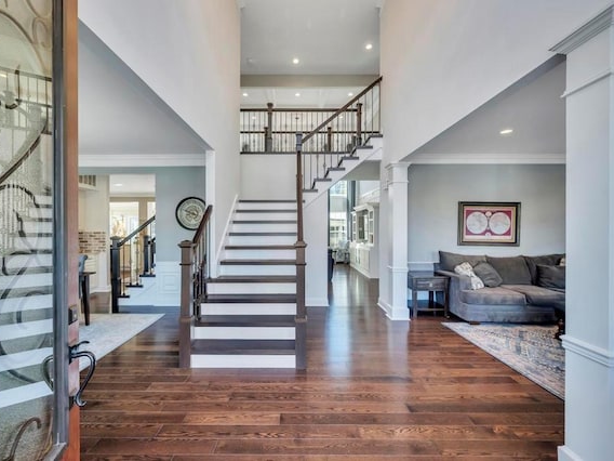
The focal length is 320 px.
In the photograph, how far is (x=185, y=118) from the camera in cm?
295

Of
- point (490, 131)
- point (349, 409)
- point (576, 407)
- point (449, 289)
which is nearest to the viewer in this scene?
point (576, 407)

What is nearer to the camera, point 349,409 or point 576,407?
point 576,407

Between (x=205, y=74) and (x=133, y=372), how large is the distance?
3227mm

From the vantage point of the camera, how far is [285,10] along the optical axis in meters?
5.74

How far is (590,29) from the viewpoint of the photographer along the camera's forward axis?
1542 millimetres

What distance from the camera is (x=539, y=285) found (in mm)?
5237

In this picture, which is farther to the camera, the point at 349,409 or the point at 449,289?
the point at 449,289

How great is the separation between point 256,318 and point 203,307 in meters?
0.61

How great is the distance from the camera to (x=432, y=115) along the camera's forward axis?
3452mm

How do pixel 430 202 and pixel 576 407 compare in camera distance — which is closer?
pixel 576 407

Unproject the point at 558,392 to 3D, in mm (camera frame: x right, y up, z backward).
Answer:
(2069, -1335, -2697)

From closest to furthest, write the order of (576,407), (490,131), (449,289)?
(576,407)
(490,131)
(449,289)

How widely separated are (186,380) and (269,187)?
404 centimetres

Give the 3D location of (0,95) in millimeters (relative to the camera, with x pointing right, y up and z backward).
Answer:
(-853, 374, -847)

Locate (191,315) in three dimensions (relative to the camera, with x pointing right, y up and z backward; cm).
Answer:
(-119, -87, -321)

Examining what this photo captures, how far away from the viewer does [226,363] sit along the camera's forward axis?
9.94ft

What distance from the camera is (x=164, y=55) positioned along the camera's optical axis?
2452 millimetres

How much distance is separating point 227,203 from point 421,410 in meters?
3.58

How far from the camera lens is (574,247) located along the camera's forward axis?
1.68 metres

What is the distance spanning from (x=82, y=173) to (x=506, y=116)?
21.7ft

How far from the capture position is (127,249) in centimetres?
1023

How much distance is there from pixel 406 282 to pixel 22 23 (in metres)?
4.87
